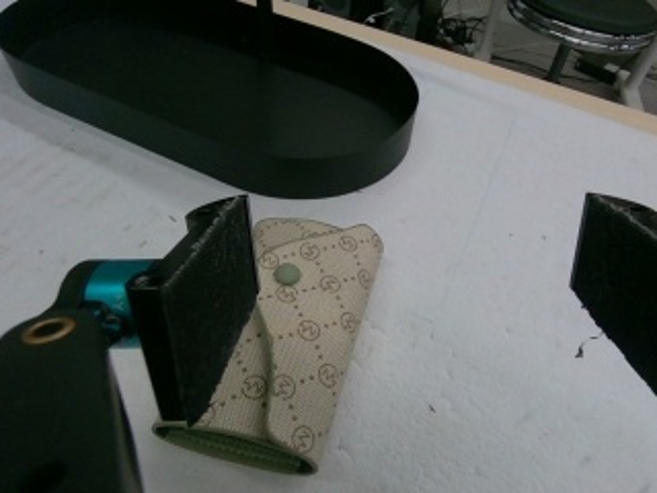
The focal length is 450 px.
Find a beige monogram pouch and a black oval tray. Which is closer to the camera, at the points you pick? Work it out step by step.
Beige monogram pouch: at (263, 426), depth ~ 14.6 cm
Black oval tray: at (247, 93), depth ~ 32.1 cm
Depths: 14.6 < 32.1
Answer: beige monogram pouch
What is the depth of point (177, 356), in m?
0.07
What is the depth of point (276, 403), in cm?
14.7
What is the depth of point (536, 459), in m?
0.17
